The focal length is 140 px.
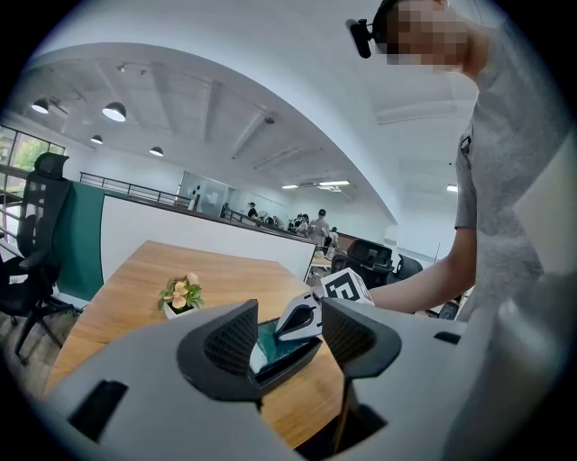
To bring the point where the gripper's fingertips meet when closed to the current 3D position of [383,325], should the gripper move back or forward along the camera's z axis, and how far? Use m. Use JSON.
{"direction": "back", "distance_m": 0.059}

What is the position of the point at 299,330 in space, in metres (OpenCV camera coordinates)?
(0.023, 0.192, 0.225)

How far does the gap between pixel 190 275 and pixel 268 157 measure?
211.93 inches

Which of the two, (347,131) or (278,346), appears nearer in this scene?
(278,346)

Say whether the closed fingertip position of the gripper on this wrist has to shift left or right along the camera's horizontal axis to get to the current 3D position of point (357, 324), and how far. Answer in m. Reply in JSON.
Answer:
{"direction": "right", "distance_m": 0.030}

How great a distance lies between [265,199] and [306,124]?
4.26m

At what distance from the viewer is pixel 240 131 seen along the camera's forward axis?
3679 mm

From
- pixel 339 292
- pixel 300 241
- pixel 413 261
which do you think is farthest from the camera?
pixel 300 241

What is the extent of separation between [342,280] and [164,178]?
6643 millimetres

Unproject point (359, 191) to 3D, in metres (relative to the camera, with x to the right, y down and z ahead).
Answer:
(2.450, -1.348, 4.271)

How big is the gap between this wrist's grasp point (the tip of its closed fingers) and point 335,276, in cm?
14.9

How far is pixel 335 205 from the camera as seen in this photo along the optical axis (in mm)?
4865

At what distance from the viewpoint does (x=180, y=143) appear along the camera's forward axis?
155.00 inches

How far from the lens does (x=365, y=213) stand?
4.18 meters

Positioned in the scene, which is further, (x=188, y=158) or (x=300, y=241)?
(x=188, y=158)

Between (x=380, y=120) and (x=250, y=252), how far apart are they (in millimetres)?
2985

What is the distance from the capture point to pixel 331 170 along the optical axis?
429.2 cm

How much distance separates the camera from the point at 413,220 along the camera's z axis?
3108mm

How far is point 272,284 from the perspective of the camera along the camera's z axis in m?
0.72

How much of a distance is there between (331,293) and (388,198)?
3198mm

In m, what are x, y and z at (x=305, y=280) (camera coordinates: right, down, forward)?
(0.199, 0.582, 1.514)

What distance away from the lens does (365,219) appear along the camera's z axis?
4.16 metres

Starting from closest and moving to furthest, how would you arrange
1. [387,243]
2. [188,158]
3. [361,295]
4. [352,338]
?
[352,338] → [361,295] → [387,243] → [188,158]

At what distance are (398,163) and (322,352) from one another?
3.94 meters

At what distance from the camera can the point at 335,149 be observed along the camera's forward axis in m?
1.46

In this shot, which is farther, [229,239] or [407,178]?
[407,178]

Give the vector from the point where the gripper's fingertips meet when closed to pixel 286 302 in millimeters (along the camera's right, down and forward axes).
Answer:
(-16, 280, 477)
